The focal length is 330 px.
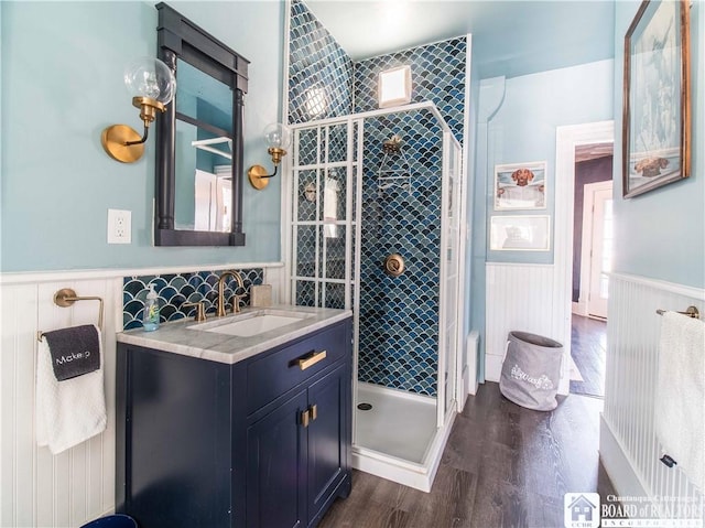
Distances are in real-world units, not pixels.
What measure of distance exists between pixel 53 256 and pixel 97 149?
381 millimetres

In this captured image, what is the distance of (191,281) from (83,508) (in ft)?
2.75

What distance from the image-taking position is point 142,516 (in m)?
1.14

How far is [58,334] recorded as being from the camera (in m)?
0.99

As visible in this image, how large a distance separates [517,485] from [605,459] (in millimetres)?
612

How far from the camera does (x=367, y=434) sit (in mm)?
2086

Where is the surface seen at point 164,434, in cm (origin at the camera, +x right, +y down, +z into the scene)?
(-60, 55, 107)

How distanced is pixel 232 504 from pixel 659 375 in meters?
1.40

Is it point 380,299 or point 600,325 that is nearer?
point 380,299

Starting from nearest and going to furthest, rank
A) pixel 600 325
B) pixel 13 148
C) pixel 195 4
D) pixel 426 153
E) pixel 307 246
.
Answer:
pixel 13 148
pixel 195 4
pixel 307 246
pixel 426 153
pixel 600 325

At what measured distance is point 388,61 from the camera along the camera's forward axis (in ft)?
9.07

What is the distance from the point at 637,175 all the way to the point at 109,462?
254cm

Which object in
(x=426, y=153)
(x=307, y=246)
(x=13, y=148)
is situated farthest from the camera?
(x=426, y=153)

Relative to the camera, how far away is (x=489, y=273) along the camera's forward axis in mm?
3199

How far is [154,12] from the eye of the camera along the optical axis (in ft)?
4.22

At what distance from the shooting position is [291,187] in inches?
80.1

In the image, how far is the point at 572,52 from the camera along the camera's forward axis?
265cm

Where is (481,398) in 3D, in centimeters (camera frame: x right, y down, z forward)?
(107, 111, 275)

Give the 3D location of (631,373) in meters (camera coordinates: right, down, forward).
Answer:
(1.33, 0.52, 1.58)

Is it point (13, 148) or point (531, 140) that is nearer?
point (13, 148)

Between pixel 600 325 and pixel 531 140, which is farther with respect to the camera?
pixel 600 325

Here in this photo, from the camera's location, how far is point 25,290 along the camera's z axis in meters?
0.96

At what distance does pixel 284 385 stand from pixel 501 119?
3.11 meters
